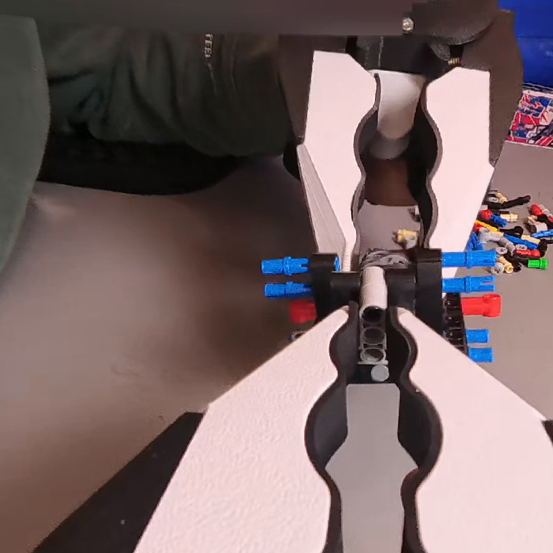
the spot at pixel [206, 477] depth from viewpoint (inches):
3.2
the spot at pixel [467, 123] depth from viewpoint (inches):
8.1
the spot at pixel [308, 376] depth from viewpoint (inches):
4.1
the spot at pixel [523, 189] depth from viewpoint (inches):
16.2
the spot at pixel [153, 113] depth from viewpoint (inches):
16.8
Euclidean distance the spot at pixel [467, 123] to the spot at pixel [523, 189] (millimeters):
239
